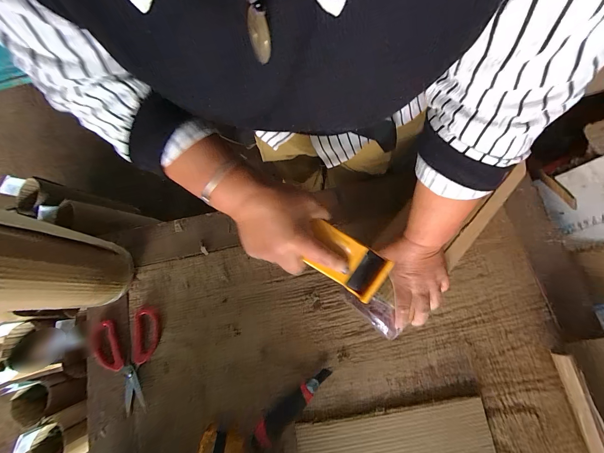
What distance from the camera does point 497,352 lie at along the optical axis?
49.7 centimetres

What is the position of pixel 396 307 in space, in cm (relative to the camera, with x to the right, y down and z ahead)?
(14.3, 12.2, 39.8)

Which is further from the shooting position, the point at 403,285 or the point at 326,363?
the point at 326,363

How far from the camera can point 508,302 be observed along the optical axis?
0.519m

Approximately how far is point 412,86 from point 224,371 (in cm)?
53.2

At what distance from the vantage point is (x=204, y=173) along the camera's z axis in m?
0.269

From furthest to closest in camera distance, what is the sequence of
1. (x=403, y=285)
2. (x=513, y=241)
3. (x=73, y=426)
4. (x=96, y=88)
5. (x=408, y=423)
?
(x=73, y=426)
(x=513, y=241)
(x=408, y=423)
(x=403, y=285)
(x=96, y=88)

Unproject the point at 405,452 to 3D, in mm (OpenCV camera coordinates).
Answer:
(185, 404, 473)

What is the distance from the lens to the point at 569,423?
45.5 centimetres

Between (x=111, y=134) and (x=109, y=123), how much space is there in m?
0.011

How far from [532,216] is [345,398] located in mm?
534

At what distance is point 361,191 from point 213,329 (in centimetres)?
43.9

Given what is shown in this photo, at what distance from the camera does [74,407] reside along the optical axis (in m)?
0.652

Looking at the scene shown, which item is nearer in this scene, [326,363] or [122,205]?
[326,363]

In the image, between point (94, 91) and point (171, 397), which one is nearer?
point (94, 91)

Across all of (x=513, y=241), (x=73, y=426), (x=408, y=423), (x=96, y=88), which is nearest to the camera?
(x=96, y=88)

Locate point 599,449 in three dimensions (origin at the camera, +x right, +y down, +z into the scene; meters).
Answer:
(0.458, 0.344, 0.408)

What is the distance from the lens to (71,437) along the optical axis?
617 millimetres

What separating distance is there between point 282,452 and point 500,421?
0.385 meters

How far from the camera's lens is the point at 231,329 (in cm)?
52.1

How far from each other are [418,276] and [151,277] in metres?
0.507

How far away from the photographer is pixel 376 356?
1.643 ft

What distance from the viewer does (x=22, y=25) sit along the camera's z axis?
0.605ft
